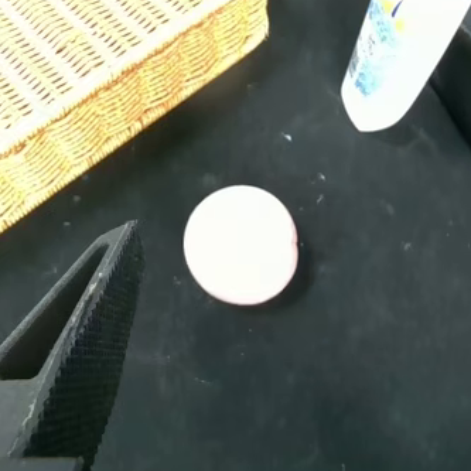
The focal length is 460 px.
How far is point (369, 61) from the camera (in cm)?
27.6
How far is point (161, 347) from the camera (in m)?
0.27
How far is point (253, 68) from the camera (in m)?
0.33
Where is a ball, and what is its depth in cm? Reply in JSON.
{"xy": [241, 243], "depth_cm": 25.6}
